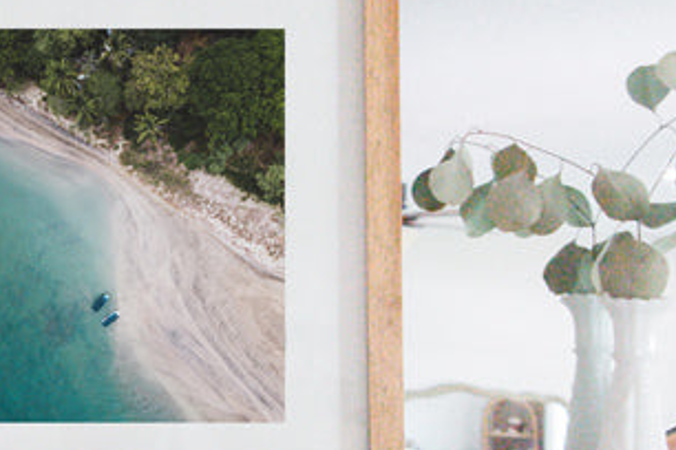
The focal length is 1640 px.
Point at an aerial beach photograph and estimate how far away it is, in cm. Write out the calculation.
Location: (138, 223)
Endpoints: (138, 29), (138, 418)
Span in pixels = 418 − 29 = 389 px
Actual span ≈ 23.6 cm
Distance from the camera = focal length × actual span / span in pixels = 1640 × 23.6 / 389 = 99.5 cm
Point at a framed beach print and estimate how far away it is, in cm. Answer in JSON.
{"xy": [135, 223], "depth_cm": 99.5}
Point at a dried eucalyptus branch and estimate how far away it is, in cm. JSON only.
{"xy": [624, 186], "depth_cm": 102.8}
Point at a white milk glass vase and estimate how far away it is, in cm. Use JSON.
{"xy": [632, 446], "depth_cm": 97.9}
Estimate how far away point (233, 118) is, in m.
0.995
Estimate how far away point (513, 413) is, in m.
1.041
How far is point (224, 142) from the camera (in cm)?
99.6
